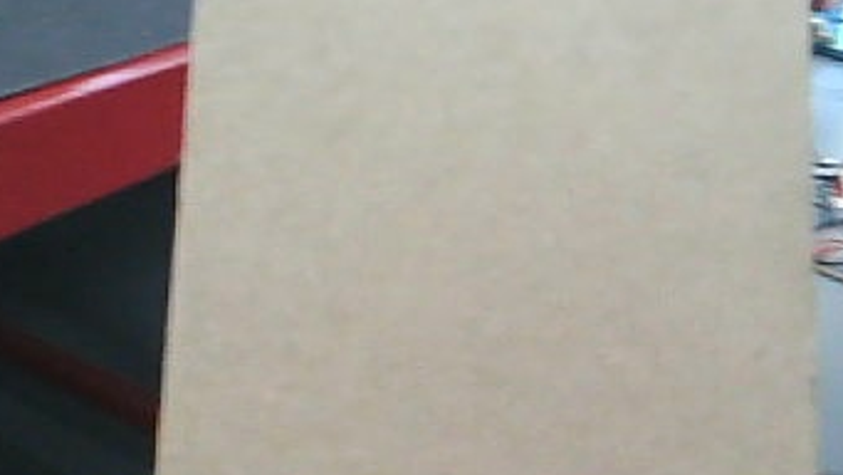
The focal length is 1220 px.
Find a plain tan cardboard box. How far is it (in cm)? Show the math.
Location: (493, 270)
Edges: (174, 267), (812, 267)
Apparent span = 812 - 174 = 638 px
True span ≈ 4.5 cm
Distance from the camera = focal length · true span / apparent span = 1220 · 4.5 / 638 = 8.6 cm
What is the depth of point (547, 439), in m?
0.084
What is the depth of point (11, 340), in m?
2.014
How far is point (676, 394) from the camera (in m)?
0.084
